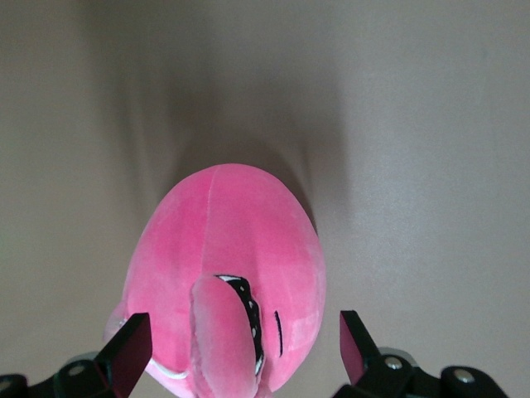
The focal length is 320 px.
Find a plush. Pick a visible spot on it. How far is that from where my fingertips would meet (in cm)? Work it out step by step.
Where the fingertips would meet: at (245, 317), depth ≈ 16.4 cm
Plush: at (233, 240), depth ≈ 18.9 cm
Forward = object depth - fingertip depth = 18.9 - 16.4 = 2.5 cm
Right of the fingertips ≈ -0.9 cm
Down from the fingertips ≈ -3.6 cm
Distance = √(forward² + right² + down²) = √(2.5² + (-0.9)² + (-3.6)²) = 4.5 cm
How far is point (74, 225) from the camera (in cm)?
35.7
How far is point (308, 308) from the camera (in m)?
0.210
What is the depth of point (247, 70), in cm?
29.4
